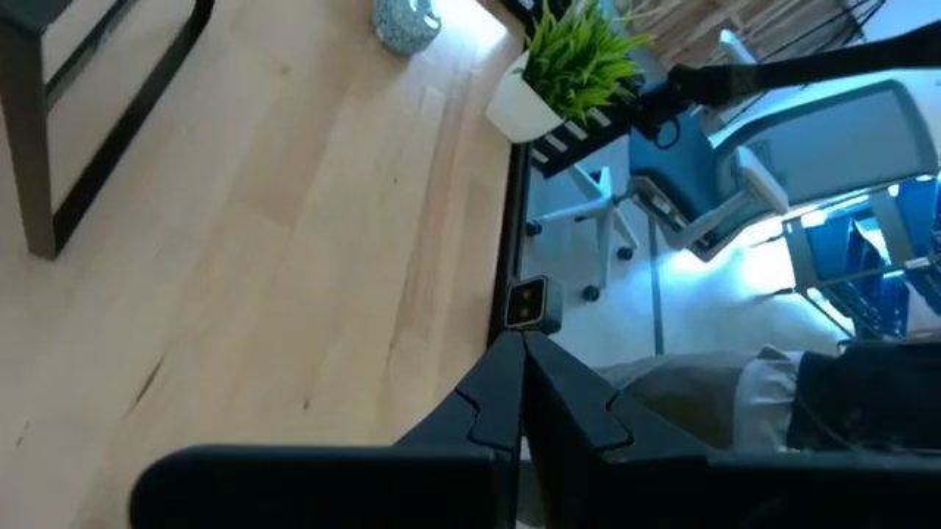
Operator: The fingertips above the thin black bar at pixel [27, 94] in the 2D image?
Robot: No.
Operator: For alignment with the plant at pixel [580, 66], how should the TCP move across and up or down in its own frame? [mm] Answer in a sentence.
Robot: To center the plant at pixel [580, 66] on the tool axis, the gripper moves 87 mm right and 82 mm up.
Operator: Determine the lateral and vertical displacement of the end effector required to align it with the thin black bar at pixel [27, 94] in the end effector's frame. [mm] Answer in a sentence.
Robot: Aligning the claw with the thin black bar at pixel [27, 94] in the gripper frame takes 139 mm left and 56 mm up.
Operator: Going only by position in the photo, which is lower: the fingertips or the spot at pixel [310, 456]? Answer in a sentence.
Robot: In the photo, the spot at pixel [310, 456] appears lower than the fingertips.
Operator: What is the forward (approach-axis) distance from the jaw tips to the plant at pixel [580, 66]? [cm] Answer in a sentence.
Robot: The remaining forward travel before the fingers are even with the plant at pixel [580, 66] is 38.5 cm.
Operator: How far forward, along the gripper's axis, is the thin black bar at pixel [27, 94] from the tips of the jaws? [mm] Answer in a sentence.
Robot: Only counting the approach direction, the thin black bar at pixel [27, 94] is forward of the fingertip plane by 47 mm.
